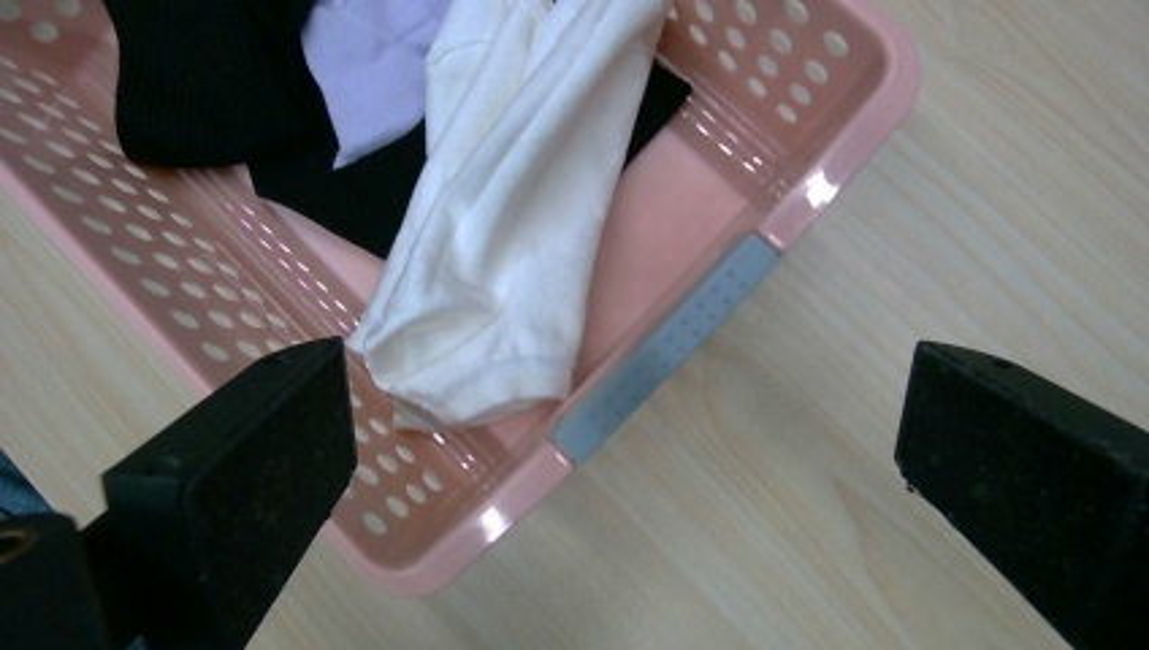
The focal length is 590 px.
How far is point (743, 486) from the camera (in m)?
0.238
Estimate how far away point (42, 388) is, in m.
0.268
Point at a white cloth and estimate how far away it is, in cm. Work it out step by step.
Position in the image: (467, 334)
Edge pixels: (420, 183), (600, 230)
Span in pixels = sqrt((600 - 420)^2 + (230 - 183)^2) = 186 px
Actual span: about 6.9 cm
Distance = focal length * actual span / span in pixels = 590 * 6.9 / 186 = 21.9 cm
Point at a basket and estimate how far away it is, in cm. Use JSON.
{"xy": [234, 280], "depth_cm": 23.2}
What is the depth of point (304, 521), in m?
0.079
